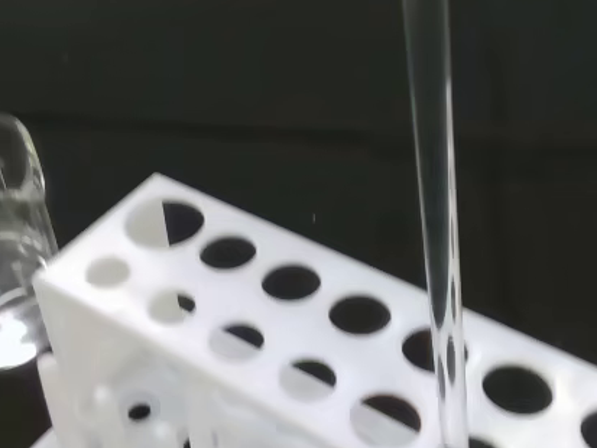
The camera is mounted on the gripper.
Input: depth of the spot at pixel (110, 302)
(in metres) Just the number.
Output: 0.310
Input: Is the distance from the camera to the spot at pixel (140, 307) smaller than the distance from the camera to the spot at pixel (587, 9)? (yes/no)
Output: Yes.
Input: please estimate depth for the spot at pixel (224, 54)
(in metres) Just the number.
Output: 0.600
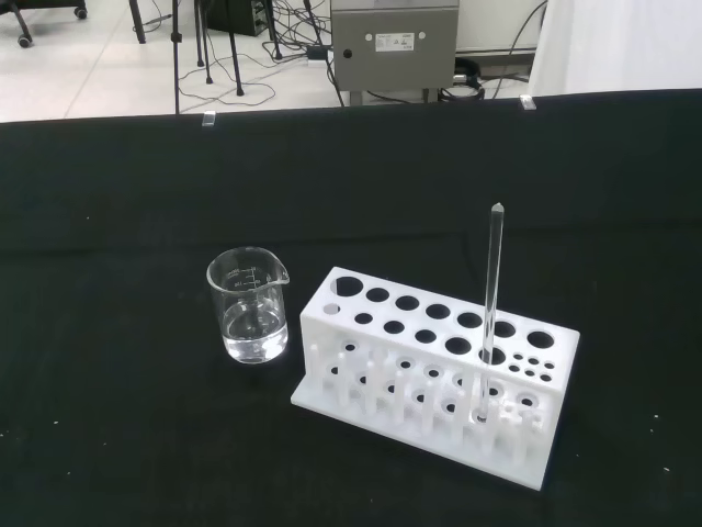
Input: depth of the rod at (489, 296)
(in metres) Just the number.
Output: 0.478
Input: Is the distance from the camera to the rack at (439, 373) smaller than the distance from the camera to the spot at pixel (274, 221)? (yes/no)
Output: Yes.
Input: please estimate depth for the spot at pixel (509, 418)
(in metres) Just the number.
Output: 0.578
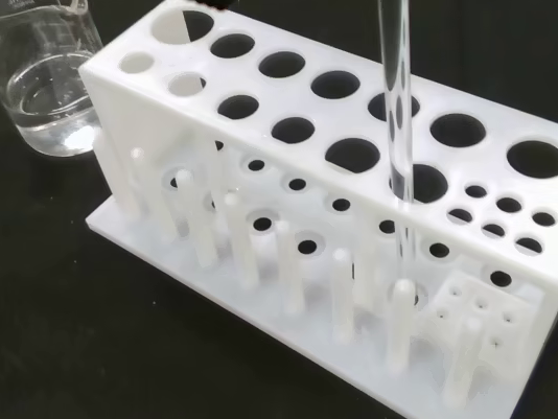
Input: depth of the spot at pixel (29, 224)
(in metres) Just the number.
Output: 0.356
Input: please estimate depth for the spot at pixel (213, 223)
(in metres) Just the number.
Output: 0.312
